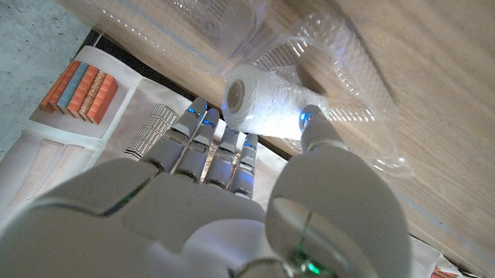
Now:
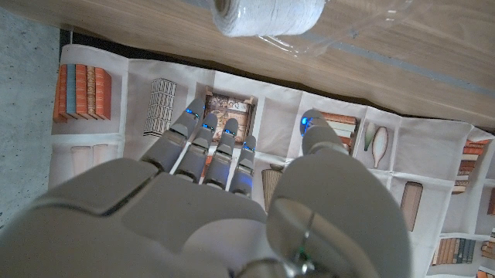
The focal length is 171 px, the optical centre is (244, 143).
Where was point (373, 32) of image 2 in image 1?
[365, 155]
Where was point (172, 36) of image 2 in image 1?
[189, 78]
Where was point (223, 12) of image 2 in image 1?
[233, 109]
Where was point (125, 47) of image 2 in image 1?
[144, 66]
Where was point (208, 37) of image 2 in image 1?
[221, 93]
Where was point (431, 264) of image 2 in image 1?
out of view
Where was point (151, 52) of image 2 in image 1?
[167, 78]
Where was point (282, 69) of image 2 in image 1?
[280, 141]
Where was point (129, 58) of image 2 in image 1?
[143, 76]
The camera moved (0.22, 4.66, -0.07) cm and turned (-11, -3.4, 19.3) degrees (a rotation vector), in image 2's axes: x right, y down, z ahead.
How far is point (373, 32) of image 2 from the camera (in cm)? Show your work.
In image 1: (365, 155)
Lens distortion: small, but non-square pixels can throw off triangulation
Depth: about 22.8 cm
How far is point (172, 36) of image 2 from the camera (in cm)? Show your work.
In image 1: (189, 78)
Lens distortion: small, but non-square pixels can throw off triangulation
Depth: about 34.7 cm
